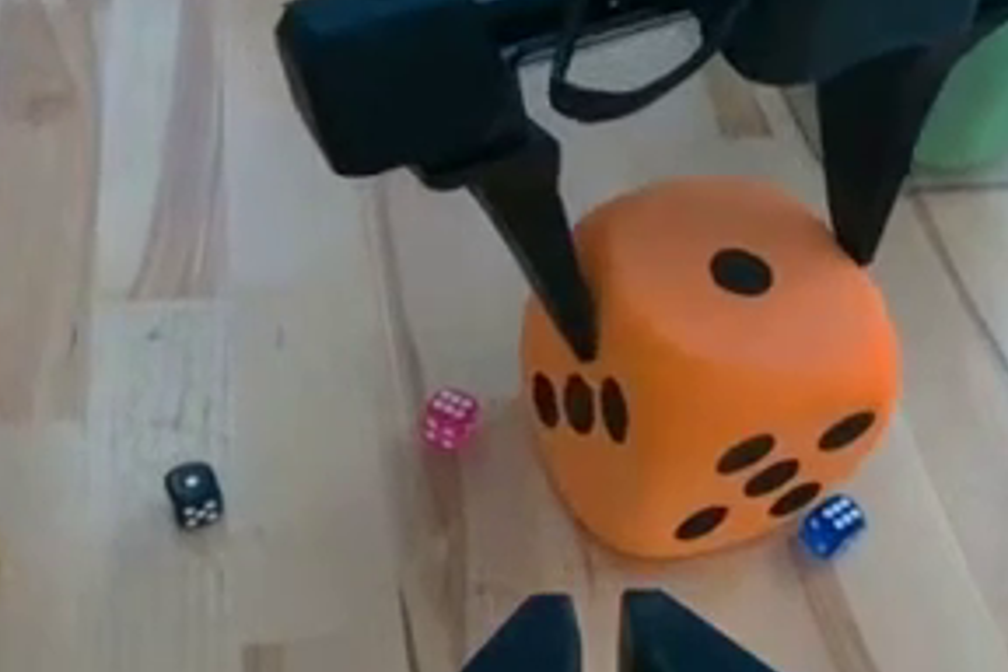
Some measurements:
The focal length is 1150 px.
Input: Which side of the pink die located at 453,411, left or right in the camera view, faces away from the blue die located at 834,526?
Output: Left
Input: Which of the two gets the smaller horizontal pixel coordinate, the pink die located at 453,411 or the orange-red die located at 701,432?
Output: The pink die
